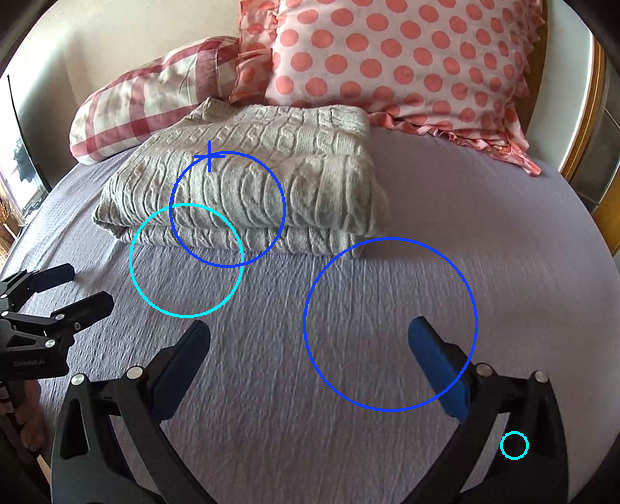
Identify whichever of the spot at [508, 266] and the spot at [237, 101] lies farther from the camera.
The spot at [237, 101].
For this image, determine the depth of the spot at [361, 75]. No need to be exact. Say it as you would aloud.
Twenty-four centimetres.
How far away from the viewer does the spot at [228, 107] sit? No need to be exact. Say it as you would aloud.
Twenty-eight centimetres.
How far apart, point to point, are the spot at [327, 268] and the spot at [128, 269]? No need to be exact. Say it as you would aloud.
Sixteen centimetres.
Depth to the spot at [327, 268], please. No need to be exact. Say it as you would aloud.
Fifteen centimetres.
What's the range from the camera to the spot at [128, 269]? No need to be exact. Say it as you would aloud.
Sixteen centimetres.
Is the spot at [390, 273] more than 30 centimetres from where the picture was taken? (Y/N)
N.
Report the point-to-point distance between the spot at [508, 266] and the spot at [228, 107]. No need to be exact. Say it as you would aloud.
Thirty-eight centimetres.
